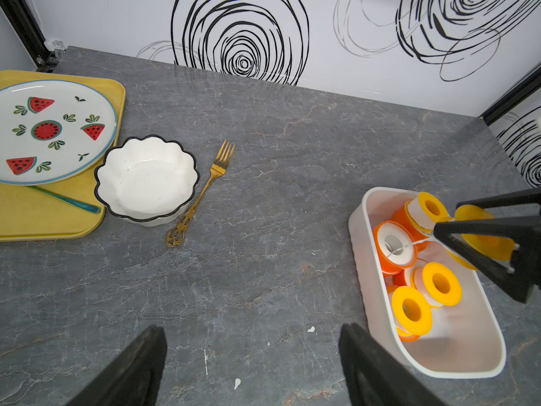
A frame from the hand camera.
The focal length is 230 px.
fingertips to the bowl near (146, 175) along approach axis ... 29 cm
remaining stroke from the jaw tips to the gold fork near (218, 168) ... 33 cm
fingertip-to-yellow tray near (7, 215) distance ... 40 cm
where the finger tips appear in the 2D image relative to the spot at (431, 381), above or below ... above
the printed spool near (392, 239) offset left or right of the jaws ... right by 22 cm
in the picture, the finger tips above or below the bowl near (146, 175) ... below
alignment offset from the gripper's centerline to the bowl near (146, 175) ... left by 17 cm, down by 4 cm
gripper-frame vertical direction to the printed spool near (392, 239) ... down
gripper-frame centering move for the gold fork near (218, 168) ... left by 6 cm, down by 4 cm
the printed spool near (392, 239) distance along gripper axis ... 23 cm
